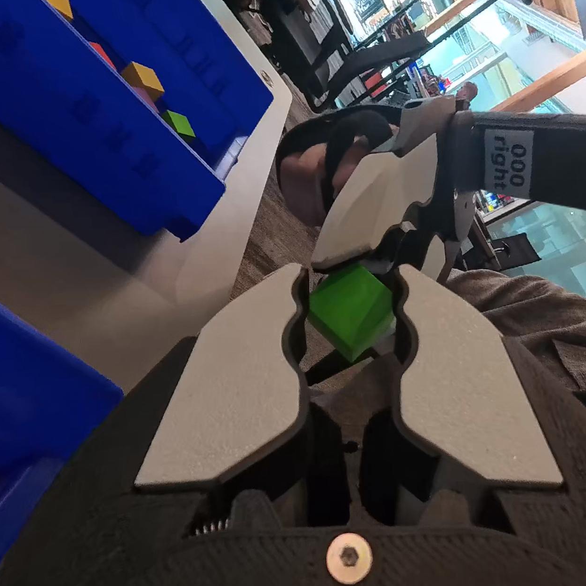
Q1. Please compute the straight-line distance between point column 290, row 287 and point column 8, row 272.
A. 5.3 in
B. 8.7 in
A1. B

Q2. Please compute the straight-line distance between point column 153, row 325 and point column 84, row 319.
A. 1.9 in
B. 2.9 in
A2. A

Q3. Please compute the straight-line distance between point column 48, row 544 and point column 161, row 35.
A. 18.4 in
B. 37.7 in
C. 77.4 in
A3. A

